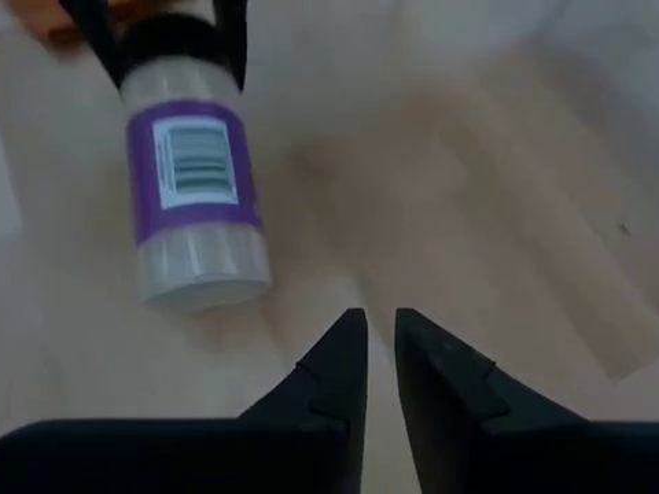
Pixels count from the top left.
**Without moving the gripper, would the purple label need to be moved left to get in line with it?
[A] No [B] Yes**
[A]

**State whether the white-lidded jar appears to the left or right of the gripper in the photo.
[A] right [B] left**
[B]

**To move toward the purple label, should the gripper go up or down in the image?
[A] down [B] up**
[B]

